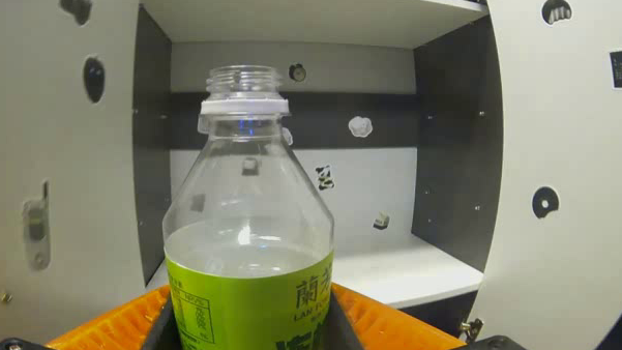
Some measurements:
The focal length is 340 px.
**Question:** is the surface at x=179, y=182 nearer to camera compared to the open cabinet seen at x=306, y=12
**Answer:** No

